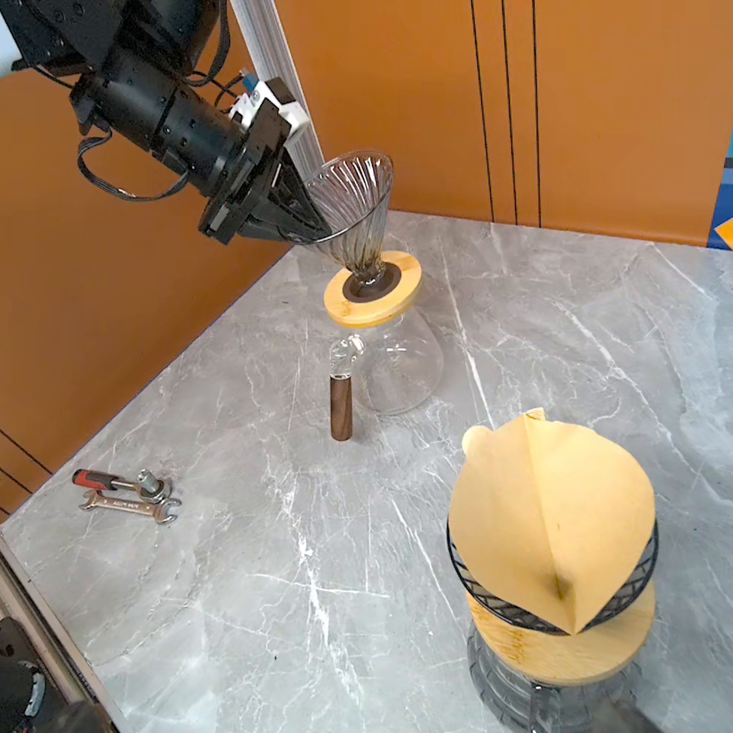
To keep clear of the tan paper coffee filter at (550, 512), which way should the gripper head, left or right, from the camera's view?
(A) right (B) left

(B) left

Which of the wooden disc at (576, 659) or the tan paper coffee filter survives longer if the picture is cropped downward from its top?
(A) the wooden disc (B) the tan paper coffee filter

(A) the wooden disc

If y coordinates were measured upward from the bottom edge of the photo, which of the wooden disc or the tan paper coffee filter would have the larger y?
(A) the wooden disc (B) the tan paper coffee filter

(B) the tan paper coffee filter

